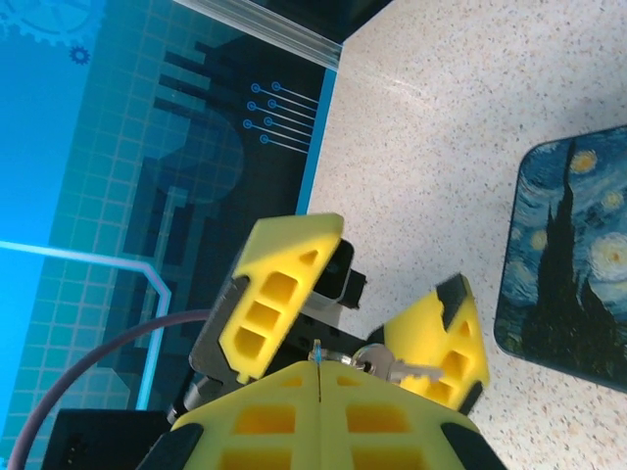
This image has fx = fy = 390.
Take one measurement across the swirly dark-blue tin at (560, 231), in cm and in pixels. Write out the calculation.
Real size ≈ 12.9 cm
Endpoints: (560, 139), (560, 371)
Size in the image = 371 - 139 = 232 px
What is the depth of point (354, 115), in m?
0.633
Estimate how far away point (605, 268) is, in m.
0.185
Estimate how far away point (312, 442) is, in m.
0.058
